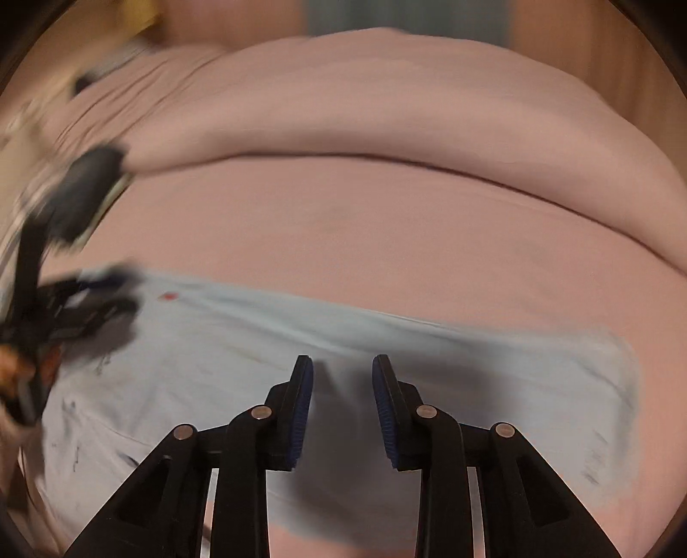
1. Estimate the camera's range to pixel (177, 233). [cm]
25.4 cm, roughly.
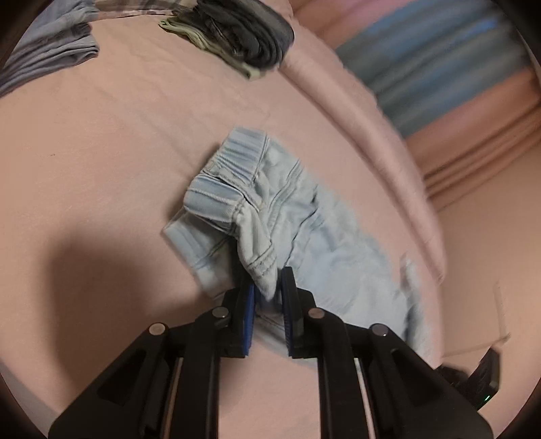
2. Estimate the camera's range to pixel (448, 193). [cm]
131.1 cm, roughly.
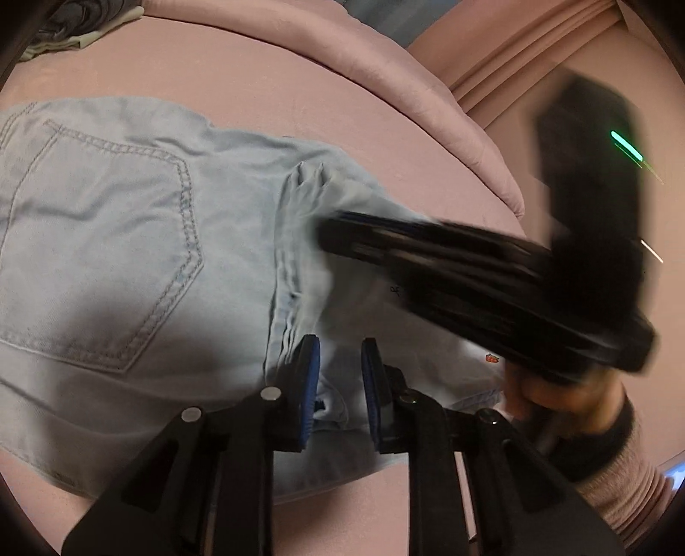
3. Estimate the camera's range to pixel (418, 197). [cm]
29.6 cm, roughly.
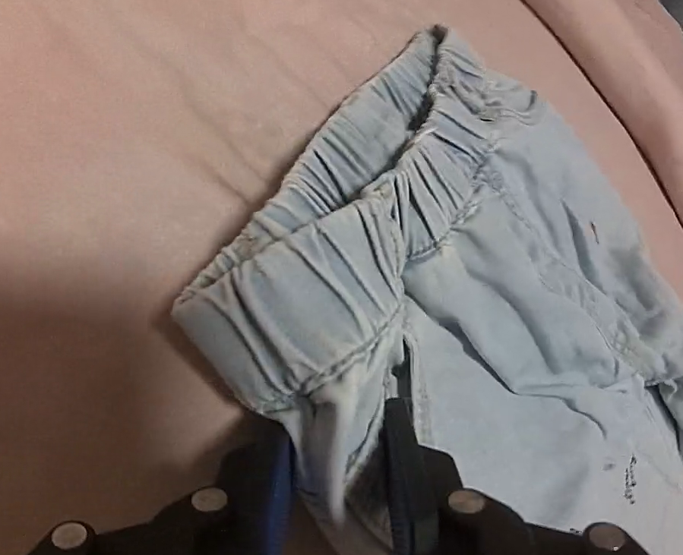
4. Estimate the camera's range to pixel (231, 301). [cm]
11.7 cm, roughly.
